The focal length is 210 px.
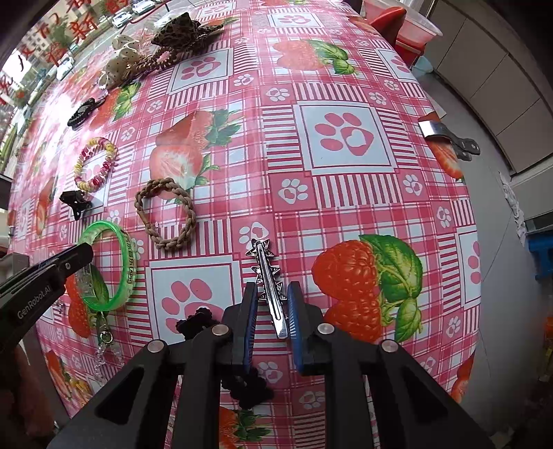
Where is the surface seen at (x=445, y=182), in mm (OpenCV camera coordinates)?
(157, -48, 139)

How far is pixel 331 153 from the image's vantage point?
5.70 inches

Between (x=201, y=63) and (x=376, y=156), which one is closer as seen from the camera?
(x=376, y=156)

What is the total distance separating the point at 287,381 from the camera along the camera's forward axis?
0.121 meters

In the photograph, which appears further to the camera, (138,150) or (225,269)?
(138,150)

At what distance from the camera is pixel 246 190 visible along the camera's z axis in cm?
14.4

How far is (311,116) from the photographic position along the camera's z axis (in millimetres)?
151

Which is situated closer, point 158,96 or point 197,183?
point 197,183

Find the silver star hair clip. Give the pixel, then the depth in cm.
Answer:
(268, 276), 12.8 cm

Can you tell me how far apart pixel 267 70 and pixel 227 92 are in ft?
0.154

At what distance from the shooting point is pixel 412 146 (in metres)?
0.145

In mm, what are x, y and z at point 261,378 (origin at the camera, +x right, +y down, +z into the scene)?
(-6, 97, 122)

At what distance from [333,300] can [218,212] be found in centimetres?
9.7

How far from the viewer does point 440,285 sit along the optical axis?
0.124 meters

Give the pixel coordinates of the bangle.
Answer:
[128,266]

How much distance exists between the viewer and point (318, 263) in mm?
133

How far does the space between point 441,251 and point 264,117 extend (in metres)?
0.179

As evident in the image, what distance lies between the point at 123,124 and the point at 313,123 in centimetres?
20.1

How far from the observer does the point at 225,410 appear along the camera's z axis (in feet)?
0.389

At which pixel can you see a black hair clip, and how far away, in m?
(200, 319), 0.120 m
